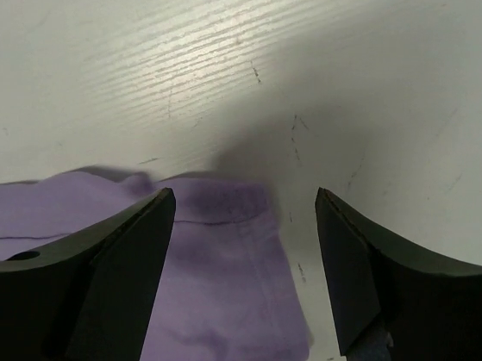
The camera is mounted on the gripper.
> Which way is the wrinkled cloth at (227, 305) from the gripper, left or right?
left
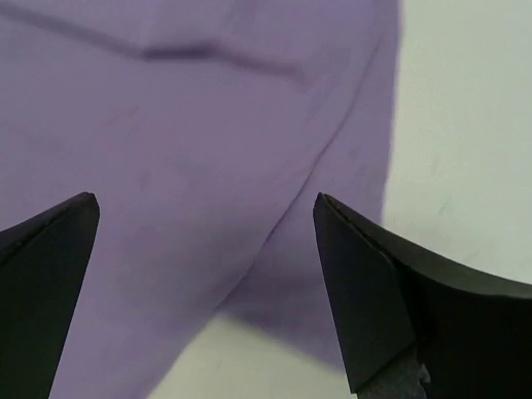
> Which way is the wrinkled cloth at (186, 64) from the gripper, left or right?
left
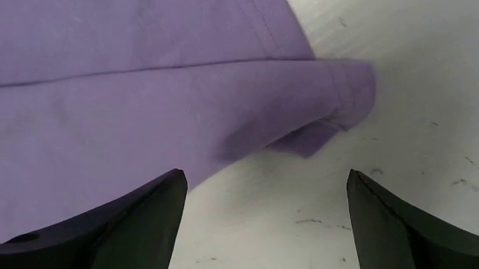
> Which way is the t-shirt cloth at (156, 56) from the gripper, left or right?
left
